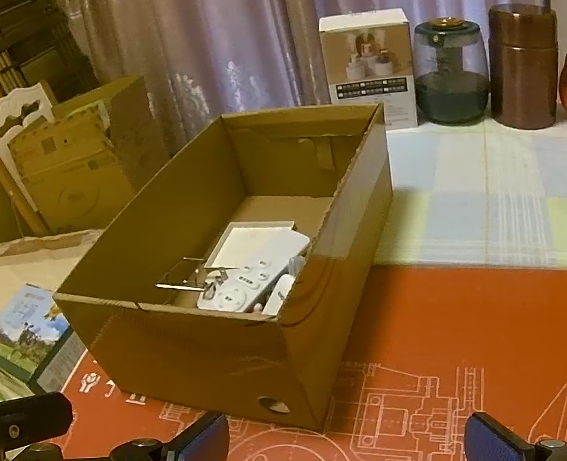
Taking depth into account, point (321, 159) and point (26, 380) are 61.8 cm apart.
Looking at point (26, 380) and point (41, 110), the one further back is point (41, 110).
Seen from the camera, of point (321, 159) and point (116, 422) the further one is point (321, 159).
From point (405, 122) to point (540, 74) it is 23.3 cm.
From the camera's viewpoint, the closer of point (540, 74) and point (480, 221) is point (480, 221).
Point (405, 122) lies at roughly 72.6 cm from the camera.
As the crow flies, point (41, 110) to point (116, 422) is 142.6 cm.
